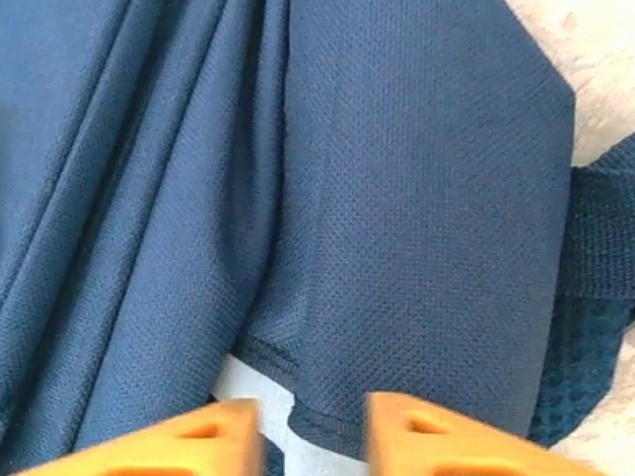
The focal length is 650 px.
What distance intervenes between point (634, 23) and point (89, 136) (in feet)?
0.393

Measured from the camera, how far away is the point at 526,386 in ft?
0.363

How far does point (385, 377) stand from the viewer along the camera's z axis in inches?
3.97

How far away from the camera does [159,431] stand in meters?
0.081

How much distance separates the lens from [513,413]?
10.9 cm

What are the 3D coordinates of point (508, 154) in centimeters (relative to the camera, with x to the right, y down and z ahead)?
(3.2, -1.4, 10.8)

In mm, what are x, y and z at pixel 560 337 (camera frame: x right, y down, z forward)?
(49, 20, 131)

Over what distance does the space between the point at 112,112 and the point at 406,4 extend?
0.194 feet

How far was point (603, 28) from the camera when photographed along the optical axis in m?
0.145

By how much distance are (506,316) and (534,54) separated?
46 millimetres

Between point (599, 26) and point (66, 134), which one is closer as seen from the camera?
point (66, 134)

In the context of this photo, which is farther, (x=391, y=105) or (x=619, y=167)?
(x=619, y=167)

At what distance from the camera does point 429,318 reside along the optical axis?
0.102 metres

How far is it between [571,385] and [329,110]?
75 millimetres

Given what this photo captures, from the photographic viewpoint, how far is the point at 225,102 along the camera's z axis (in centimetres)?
11.8

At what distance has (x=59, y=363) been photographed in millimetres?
125

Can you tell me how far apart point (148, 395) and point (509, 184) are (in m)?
0.071

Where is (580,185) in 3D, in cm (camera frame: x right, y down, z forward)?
(5.1, -1.0, 12.5)

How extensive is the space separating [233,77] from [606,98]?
85 mm

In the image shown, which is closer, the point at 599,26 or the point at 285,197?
the point at 285,197

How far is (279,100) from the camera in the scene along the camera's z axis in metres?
0.120
